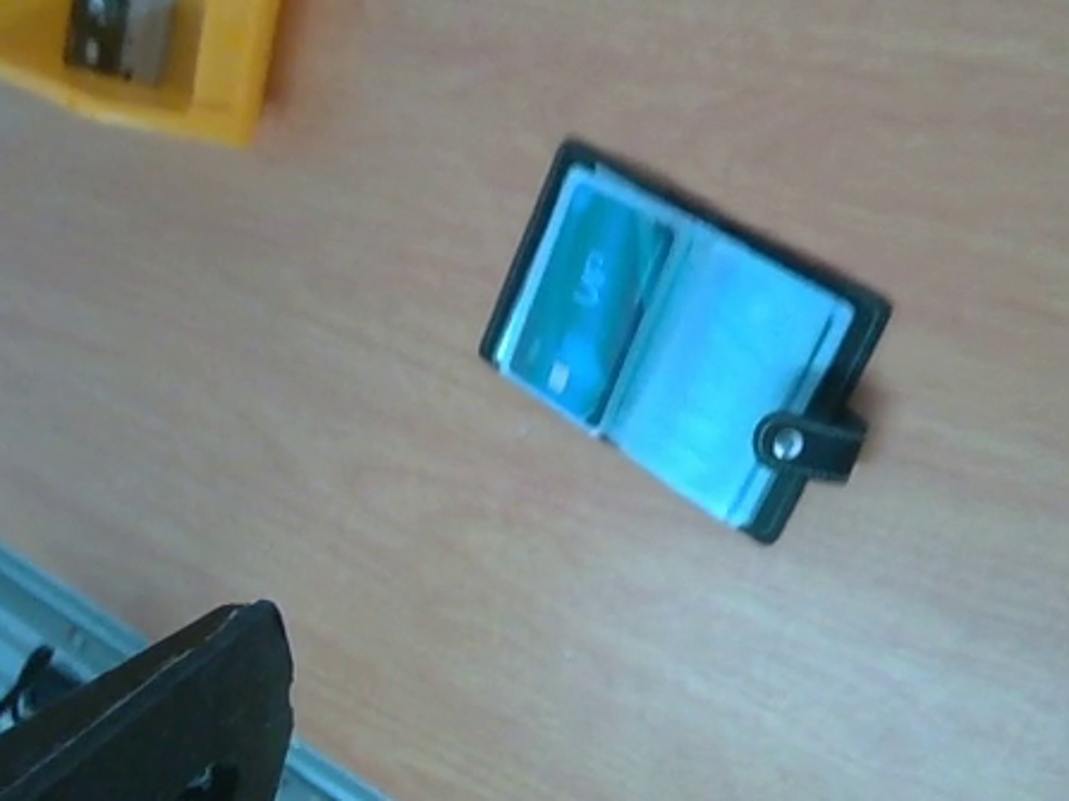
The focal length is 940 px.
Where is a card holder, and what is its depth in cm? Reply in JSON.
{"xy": [692, 340], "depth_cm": 36.2}
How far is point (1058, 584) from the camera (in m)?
0.314
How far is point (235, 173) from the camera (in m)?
0.497
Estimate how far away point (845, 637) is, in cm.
34.9
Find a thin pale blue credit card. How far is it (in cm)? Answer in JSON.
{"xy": [601, 268], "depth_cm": 38.0}
